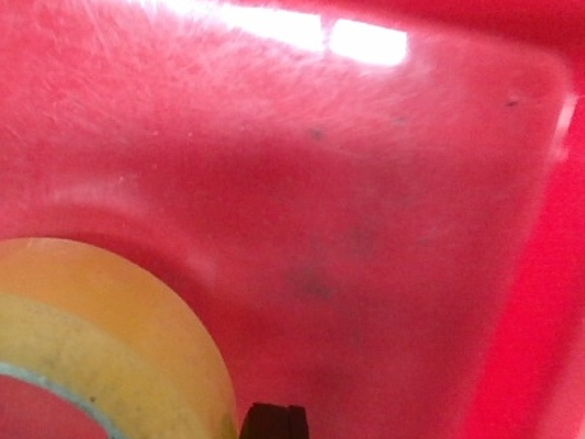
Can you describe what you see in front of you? I'm looking down into a smooth red container with scuffs and smudges on its surface and bright light reflecting near the top. A roll of yellowish tape is partly in view at the lower left. A small dark object pokes up at the bottom edge, probably part of my gripper.
Distance of the tape @ (17, 342) from camera < 20 centimetres? (yes/no) yes
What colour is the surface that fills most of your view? It is red.
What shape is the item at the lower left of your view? It is a round ring, only partly in view.
Would you say pixel (171, 212) sits under 40 centimetres away from the camera? (yes/no) yes
distance the tape @ (17, 342) and pixel (171, 212) approx. 8.0 centimetres
